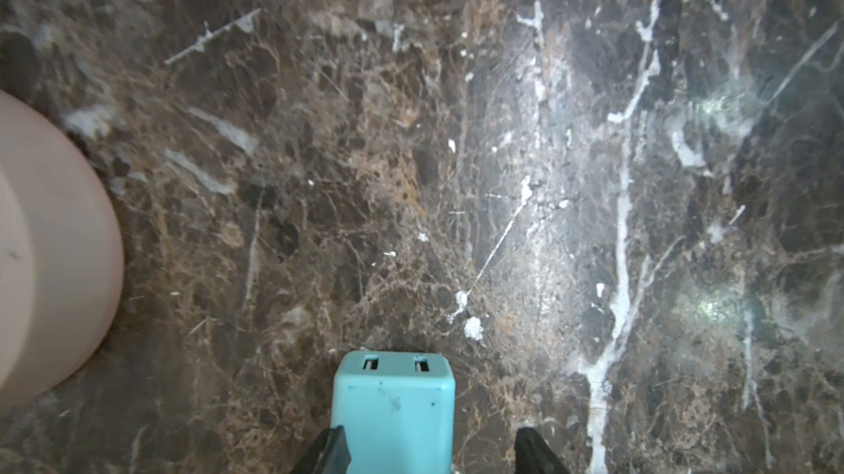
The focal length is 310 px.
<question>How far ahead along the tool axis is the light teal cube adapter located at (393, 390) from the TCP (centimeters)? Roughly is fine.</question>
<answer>About 1 centimeter.</answer>
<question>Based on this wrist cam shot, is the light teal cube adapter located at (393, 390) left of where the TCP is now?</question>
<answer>Yes.</answer>
